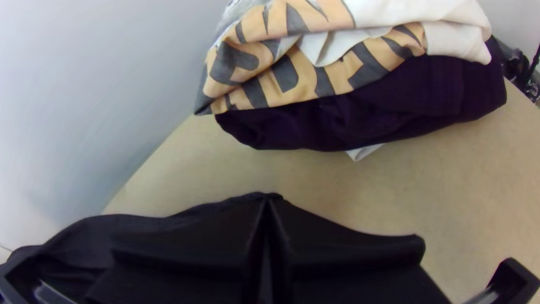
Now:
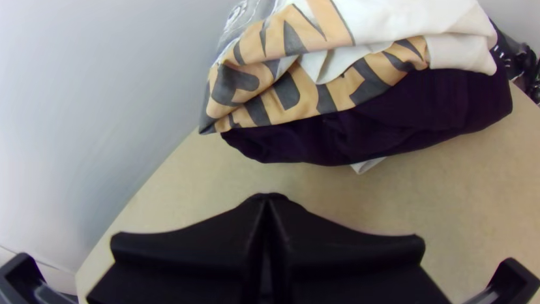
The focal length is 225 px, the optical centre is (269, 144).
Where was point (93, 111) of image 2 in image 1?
[85, 99]
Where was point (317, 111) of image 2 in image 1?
[315, 94]
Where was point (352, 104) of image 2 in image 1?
[350, 87]
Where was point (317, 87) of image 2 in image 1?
[316, 69]
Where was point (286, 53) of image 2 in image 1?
[288, 32]
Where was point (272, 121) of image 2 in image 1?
[269, 103]
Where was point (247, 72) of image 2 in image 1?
[247, 52]
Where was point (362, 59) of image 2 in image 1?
[362, 43]
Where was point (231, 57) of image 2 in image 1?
[232, 34]
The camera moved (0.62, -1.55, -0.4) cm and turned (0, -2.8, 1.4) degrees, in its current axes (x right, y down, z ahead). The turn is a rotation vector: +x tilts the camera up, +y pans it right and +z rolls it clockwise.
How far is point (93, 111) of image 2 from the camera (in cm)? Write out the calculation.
Same point in image 1: (85, 99)
Lens distortion: too large to triangulate
Estimated depth ~ 38.5 cm
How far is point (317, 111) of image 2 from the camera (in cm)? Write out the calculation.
Same point in image 1: (315, 94)
Lens distortion: small
With the camera's turn undone = (315, 94) rotated by (0, 2.8, -1.4) degrees = (325, 92)
Shift in y = 92 - 111 = -19 px
Pixels from centre = 92 - 144 = -52 px
Depth = (focal length * move down - pixels from centre * move ahead) / shift = (225 * (-1.55) - (-52) * (-0.4)) / (-19) = (-348.75 - 20.8) / (-19) = -369.55 / (-19) = 19.4 cm
